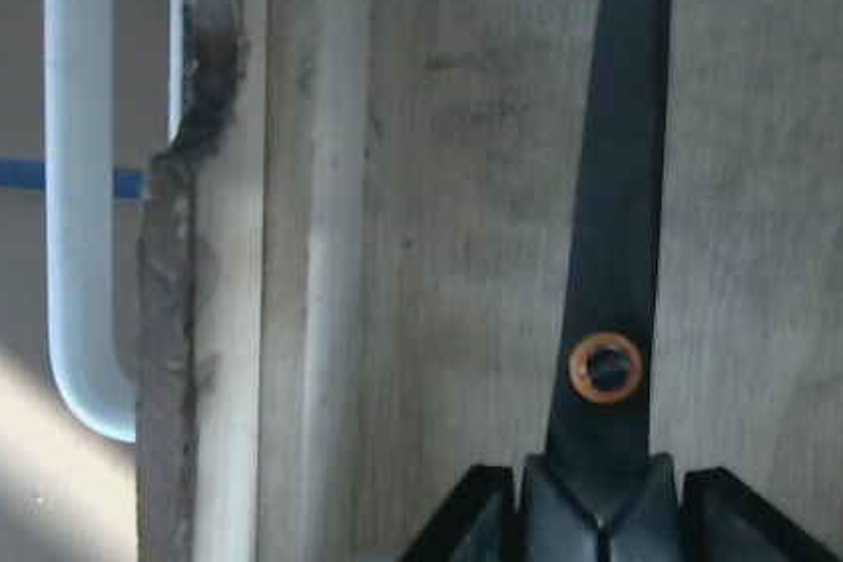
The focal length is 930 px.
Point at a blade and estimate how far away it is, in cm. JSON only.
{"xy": [594, 445], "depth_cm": 13.7}
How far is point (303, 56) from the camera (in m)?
0.179
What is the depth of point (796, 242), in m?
0.209
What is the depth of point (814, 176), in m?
0.207
